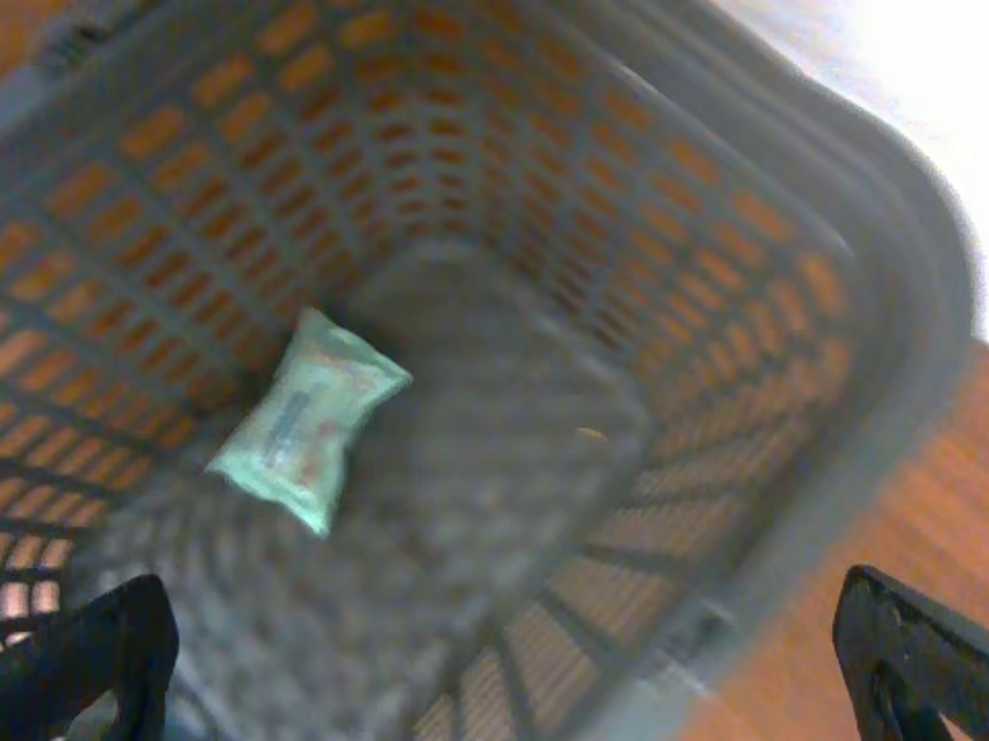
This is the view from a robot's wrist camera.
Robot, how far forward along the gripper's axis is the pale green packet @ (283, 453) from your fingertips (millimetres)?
The along-axis distance from the fingertips to the pale green packet @ (283, 453) works out to 265 millimetres.
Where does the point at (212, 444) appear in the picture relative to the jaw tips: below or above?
The point at (212, 444) appears above the jaw tips in the picture.
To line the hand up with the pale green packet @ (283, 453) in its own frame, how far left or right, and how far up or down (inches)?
The in-plane displacement from the gripper axis to the pale green packet @ (283, 453) amounts to 5.3 inches to the left and 5.8 inches down.
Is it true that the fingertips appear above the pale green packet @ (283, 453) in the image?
No.
